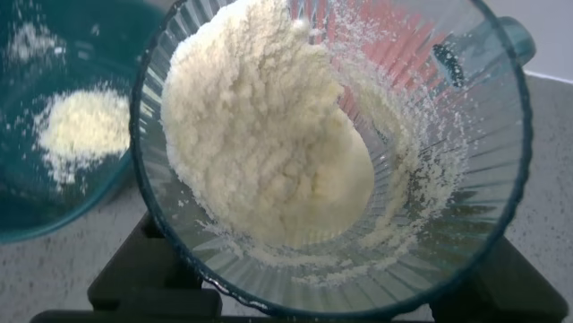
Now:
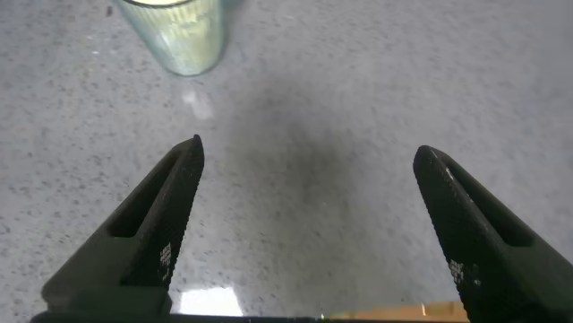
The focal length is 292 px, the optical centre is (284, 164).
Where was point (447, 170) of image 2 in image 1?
on the gripper
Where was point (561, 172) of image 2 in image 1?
out of view
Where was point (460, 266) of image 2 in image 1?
on the gripper
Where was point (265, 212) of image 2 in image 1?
out of view
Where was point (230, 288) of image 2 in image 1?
out of view
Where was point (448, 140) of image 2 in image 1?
out of view
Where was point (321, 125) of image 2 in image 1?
out of view
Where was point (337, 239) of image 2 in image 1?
out of view
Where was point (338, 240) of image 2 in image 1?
out of view
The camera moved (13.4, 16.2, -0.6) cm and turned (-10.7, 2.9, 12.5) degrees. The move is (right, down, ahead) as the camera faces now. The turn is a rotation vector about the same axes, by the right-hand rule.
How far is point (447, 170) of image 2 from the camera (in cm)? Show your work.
Same point in image 1: it moves with the camera, so can't triangulate
Depth by eye ≈ 9.6 cm
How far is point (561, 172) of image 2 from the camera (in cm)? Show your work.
Same point in image 1: out of view, so can't triangulate
Depth by eye ≈ 32.0 cm
